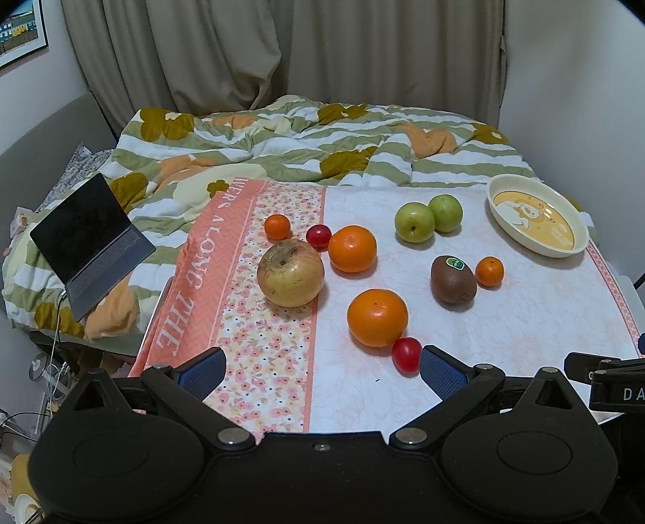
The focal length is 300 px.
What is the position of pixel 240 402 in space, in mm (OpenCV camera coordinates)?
(-80, 117, 268)

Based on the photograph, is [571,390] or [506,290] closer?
[571,390]

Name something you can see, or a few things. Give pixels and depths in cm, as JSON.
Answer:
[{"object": "open laptop", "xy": [91, 242], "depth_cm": 70.2}, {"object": "large yellow apple", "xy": [290, 273], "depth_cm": 29.6}]

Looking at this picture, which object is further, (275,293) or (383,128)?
(383,128)

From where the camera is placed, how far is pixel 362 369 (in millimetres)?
286

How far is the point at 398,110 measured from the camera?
1.19 m

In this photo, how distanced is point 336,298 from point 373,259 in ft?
0.21

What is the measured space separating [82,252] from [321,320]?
81.5 centimetres

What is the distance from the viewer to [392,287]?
34.8cm

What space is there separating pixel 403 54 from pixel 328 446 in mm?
1616

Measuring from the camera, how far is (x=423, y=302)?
33.2 cm

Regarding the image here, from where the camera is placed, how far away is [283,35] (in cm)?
103.4

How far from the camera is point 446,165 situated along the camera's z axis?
0.89m

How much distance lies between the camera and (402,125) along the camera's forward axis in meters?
1.00

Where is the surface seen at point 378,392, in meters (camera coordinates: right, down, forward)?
(0.052, 0.106, 0.269)

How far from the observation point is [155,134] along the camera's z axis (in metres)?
0.94

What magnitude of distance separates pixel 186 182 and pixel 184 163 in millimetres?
142
